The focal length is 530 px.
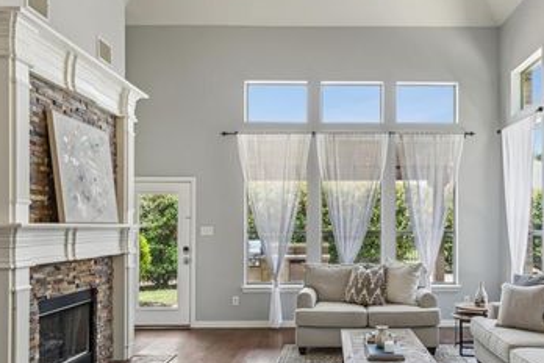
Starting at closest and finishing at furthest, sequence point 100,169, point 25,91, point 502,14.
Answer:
point 25,91, point 100,169, point 502,14

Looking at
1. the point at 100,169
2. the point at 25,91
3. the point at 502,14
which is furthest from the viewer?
the point at 502,14

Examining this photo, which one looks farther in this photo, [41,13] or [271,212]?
[271,212]

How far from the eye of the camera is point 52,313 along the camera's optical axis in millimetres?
4360

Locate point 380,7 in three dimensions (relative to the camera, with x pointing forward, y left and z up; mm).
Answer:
(6997, -1437, 2256)

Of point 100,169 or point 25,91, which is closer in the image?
point 25,91

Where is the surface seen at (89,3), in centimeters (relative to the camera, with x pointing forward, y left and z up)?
(513, 159, 157)

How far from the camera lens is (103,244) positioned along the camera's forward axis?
502 centimetres

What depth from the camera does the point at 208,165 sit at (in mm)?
7290

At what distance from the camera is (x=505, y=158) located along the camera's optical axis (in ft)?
21.3

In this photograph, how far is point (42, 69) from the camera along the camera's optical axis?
163 inches

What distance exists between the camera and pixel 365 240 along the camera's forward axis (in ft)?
23.0

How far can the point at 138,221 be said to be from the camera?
722cm

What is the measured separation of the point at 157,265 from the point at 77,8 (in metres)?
3.54

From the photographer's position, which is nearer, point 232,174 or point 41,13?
point 41,13

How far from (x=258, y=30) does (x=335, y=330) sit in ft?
13.6

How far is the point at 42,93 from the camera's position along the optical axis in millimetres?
4260

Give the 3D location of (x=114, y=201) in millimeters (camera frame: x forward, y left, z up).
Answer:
(5277, 1463, -201)

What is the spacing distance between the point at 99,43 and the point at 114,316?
8.61 ft

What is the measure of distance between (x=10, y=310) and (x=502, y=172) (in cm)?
579

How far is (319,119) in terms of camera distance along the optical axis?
7.20m

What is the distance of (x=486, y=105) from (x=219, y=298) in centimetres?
442

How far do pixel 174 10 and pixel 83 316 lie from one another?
166 inches
